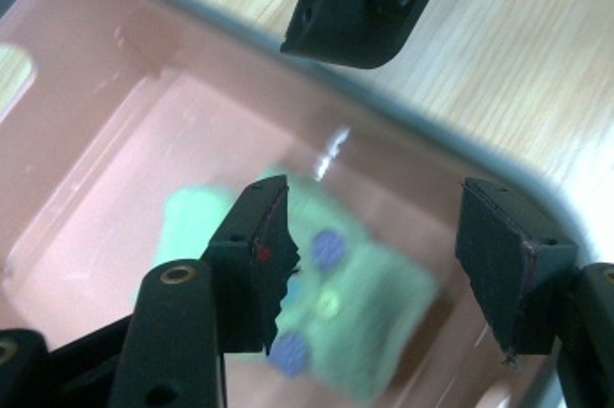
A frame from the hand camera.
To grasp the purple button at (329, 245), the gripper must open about 0.6 inches.
